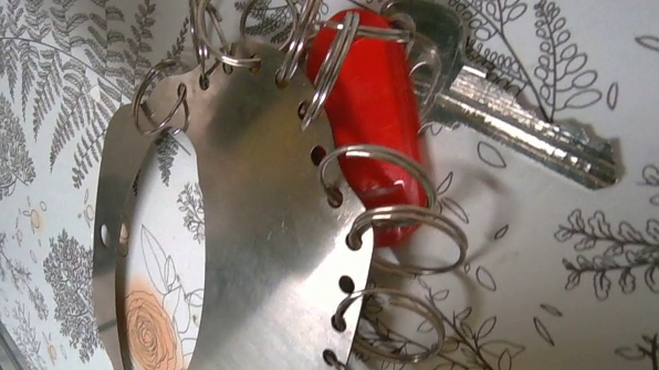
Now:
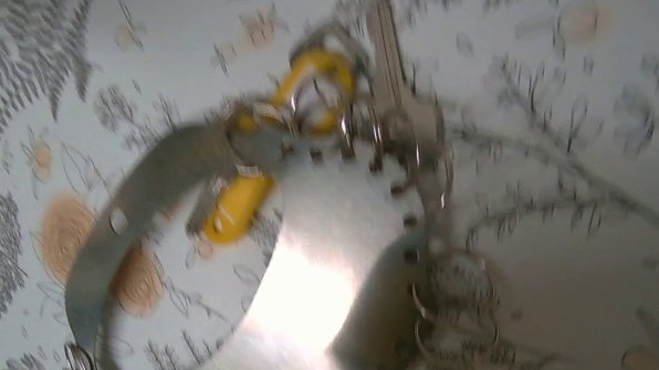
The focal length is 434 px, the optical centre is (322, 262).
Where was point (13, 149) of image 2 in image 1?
[94, 204]
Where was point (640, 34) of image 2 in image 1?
out of view
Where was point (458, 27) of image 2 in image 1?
out of view
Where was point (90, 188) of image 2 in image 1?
[169, 291]
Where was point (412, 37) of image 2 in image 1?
out of view
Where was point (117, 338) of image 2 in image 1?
out of view
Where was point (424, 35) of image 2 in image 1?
out of view
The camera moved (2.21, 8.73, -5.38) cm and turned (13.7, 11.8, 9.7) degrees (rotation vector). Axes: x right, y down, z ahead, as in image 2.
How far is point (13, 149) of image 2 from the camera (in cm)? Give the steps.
Same point in image 1: (94, 204)
Lens distortion: small
Corrected for the turn = (94, 204) rotated by (-13.7, -11.8, -9.7) degrees = (-37, 361)
Disparity in y = 361 - 149 = 212 px
Pixels from centre = 361 - 262 = 99 px
Depth = (focal length · move down - pixels from centre · move ahead) / disparity = (434 · 8.73 - 99 · (-5.38)) / 212 = (3788.82 - (-532.62)) / 212 = 4321.44 / 212 = 20.4 cm
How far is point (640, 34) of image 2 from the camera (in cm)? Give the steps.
Same point in image 1: out of view, so can't triangulate
Depth ≈ 10.5 cm
